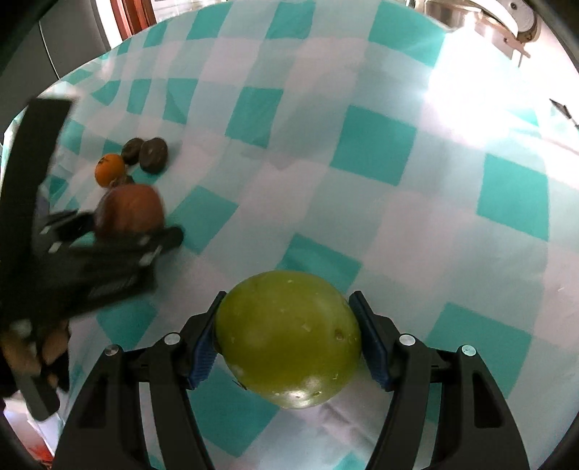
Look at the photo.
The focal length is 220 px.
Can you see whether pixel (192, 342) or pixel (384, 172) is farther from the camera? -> Pixel (384, 172).
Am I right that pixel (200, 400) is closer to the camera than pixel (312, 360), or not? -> No.
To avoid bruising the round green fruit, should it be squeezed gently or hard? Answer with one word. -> Gently
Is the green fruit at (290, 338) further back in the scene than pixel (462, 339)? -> No.
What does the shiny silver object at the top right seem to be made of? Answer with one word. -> Metal
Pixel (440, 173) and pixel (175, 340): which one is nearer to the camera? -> Pixel (175, 340).
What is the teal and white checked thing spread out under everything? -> It is a tablecloth.
